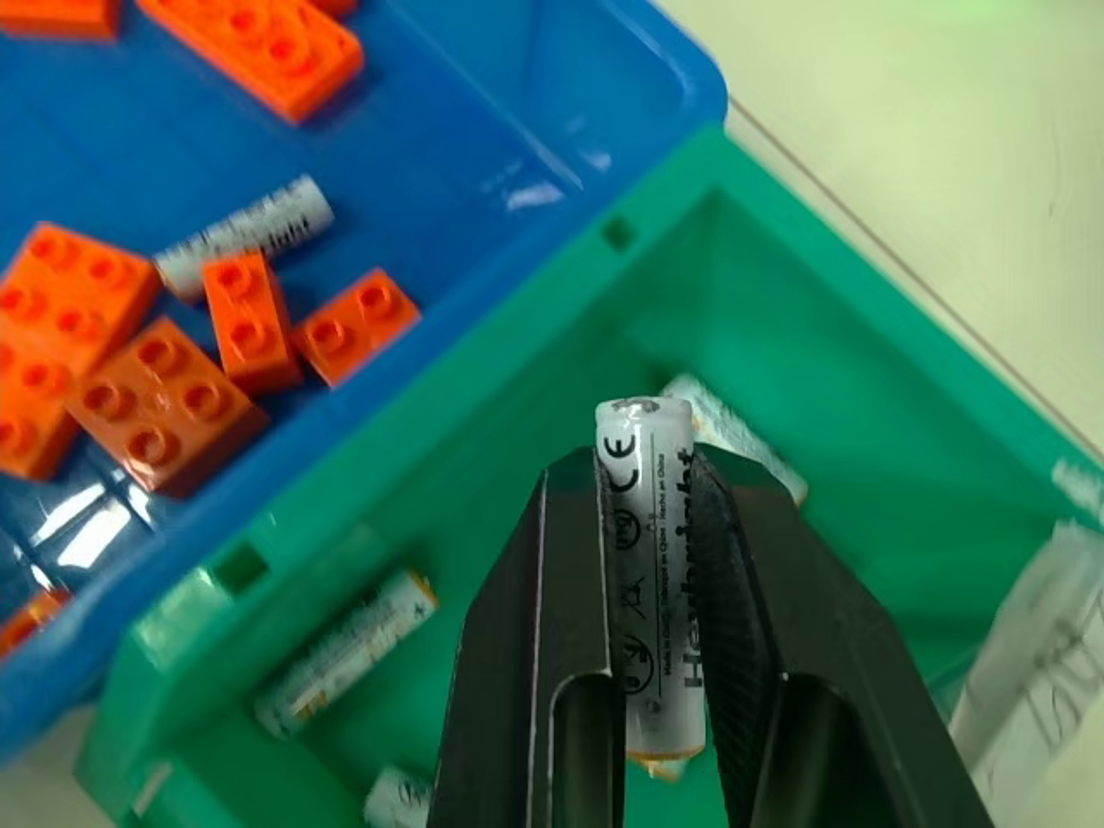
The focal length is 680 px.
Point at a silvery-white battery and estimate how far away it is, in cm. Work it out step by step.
Pixel: (646, 432)
Edge pixels: (642, 397), (661, 759)
Apparent size = sqrt((661 - 642)^2 + (759 - 397)^2) = 362 px
Actual size ≈ 4.7 cm
Distance = focal length * actual size / apparent size = 680 * 4.7 / 362 = 8.8 cm
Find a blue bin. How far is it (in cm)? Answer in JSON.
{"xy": [501, 119], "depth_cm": 21.9}
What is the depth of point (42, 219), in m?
0.193
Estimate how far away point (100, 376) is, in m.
0.168
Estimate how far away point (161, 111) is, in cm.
20.6
